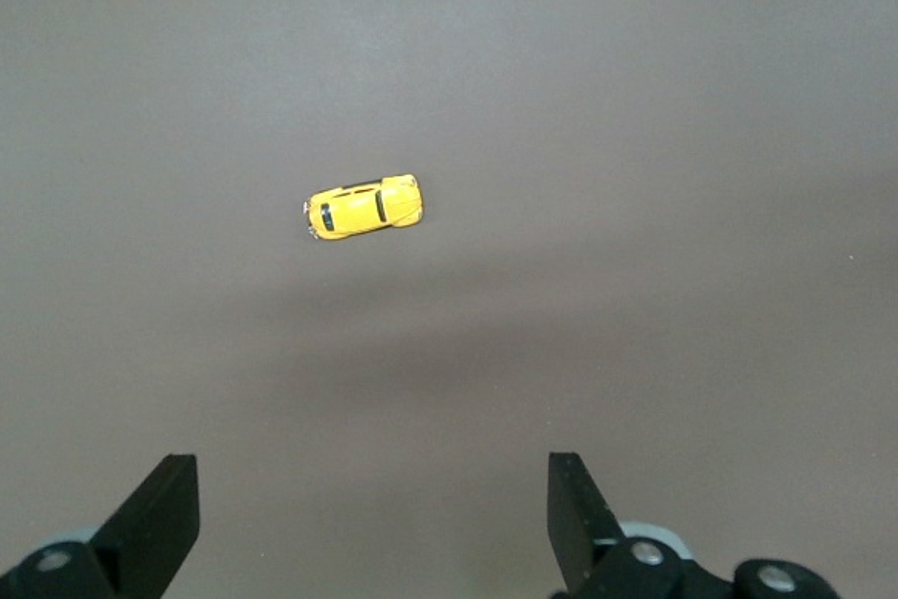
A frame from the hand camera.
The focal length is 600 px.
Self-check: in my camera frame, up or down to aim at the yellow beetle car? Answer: Up.
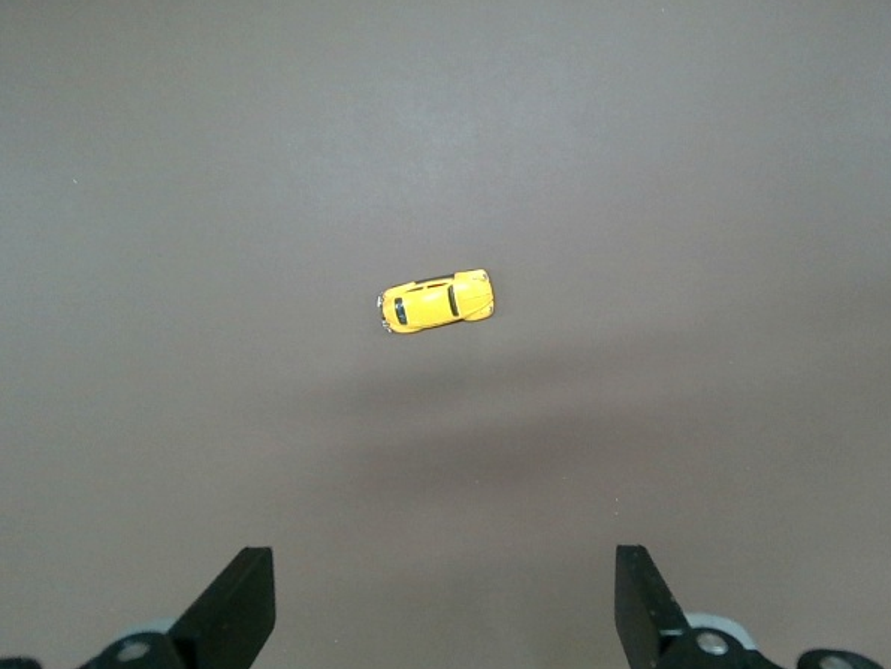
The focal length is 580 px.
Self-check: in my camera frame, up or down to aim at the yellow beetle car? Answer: Up.
